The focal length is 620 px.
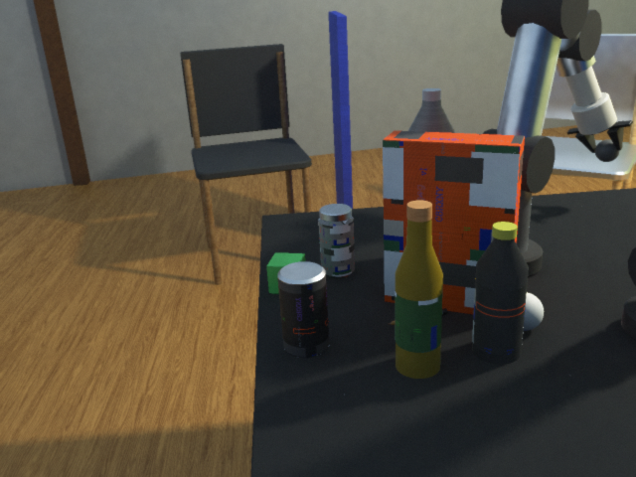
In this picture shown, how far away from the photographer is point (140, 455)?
5.129 feet

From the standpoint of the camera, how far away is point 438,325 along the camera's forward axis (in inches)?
30.96

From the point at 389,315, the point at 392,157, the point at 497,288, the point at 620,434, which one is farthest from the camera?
the point at 389,315

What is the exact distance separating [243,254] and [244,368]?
0.860 meters

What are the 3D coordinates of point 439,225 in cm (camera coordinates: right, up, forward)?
(18.0, 2.0, 91.2)

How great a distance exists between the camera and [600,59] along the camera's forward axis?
7.406 feet

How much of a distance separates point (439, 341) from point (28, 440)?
1.314m

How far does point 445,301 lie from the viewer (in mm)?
956

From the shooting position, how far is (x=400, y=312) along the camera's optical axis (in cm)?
78.2

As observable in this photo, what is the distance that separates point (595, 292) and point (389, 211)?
36.6 cm

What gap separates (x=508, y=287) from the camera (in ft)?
2.560

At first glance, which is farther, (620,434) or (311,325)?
(311,325)

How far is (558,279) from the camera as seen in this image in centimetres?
103.8

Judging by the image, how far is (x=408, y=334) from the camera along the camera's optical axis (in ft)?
2.573

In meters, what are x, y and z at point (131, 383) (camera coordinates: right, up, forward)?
(-0.560, -0.435, 1.854)

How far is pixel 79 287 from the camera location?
8.107 feet

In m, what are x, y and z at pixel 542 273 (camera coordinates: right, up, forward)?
(0.386, -0.061, 1.061)

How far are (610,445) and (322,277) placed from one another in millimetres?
391

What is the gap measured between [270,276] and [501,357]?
39.7 cm

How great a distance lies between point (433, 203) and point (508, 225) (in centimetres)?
14.2

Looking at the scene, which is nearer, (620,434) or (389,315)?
(620,434)

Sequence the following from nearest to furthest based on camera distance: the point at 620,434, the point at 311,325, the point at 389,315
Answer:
the point at 620,434 < the point at 311,325 < the point at 389,315
